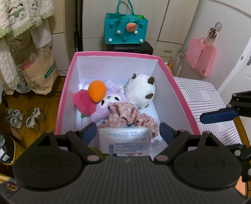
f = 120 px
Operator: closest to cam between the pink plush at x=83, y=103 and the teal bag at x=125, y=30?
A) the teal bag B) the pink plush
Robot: B)
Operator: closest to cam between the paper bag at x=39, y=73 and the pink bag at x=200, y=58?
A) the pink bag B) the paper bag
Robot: B)
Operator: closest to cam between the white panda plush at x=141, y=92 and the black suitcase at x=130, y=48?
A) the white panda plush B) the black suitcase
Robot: A)
